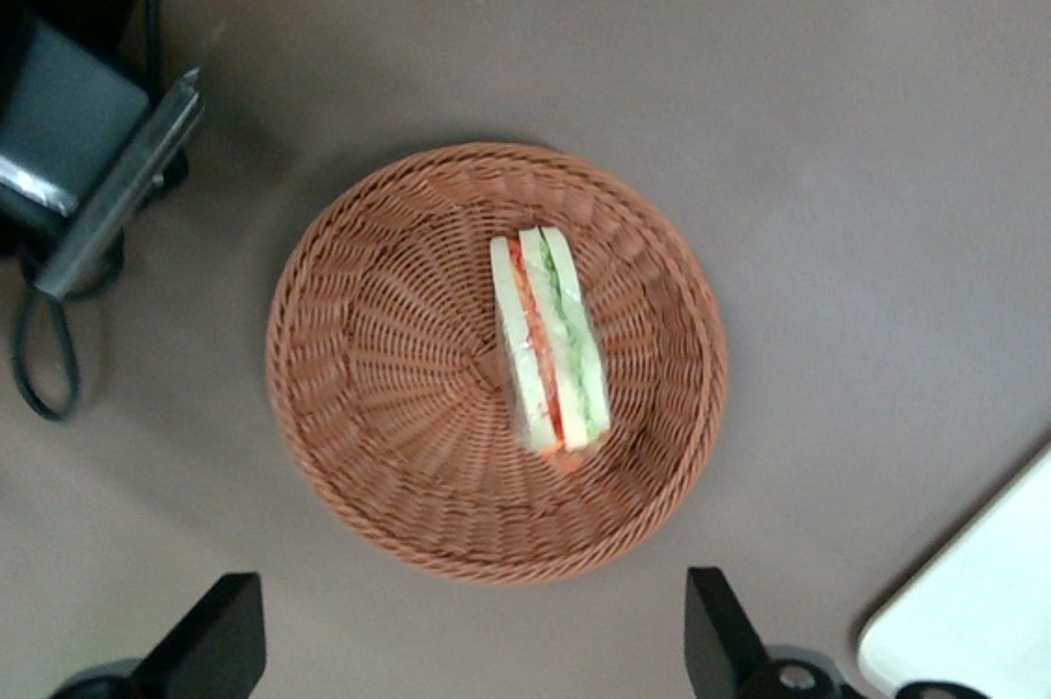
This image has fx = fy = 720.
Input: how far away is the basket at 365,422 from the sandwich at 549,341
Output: Estimated: 18.0 cm.
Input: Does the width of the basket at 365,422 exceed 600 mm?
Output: no
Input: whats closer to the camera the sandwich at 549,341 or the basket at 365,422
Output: The sandwich, by the look of it.
